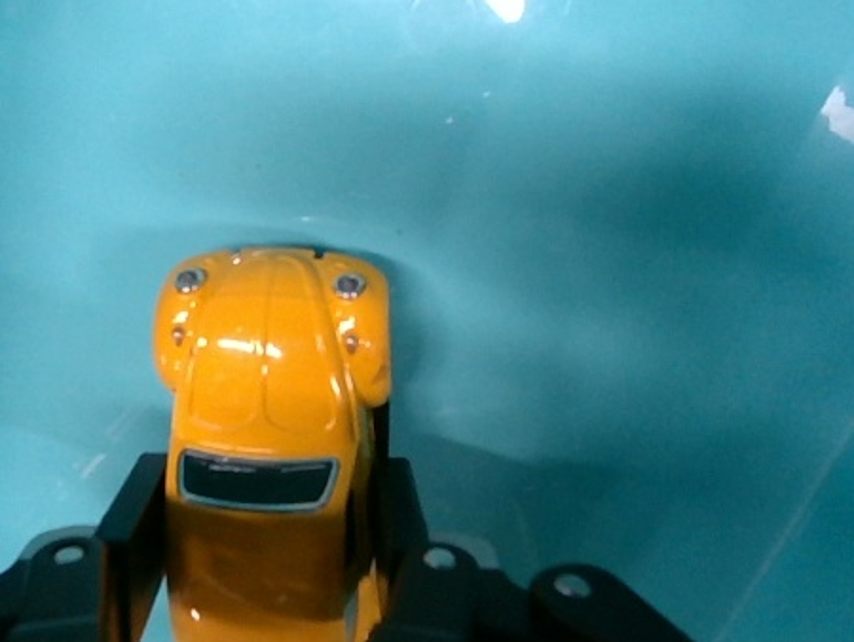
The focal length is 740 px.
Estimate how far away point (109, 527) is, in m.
0.129
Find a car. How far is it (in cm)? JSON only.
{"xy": [268, 333], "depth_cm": 13.7}
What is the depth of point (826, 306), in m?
0.148
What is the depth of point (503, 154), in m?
0.152
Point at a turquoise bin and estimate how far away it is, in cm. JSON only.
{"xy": [564, 52], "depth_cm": 14.5}
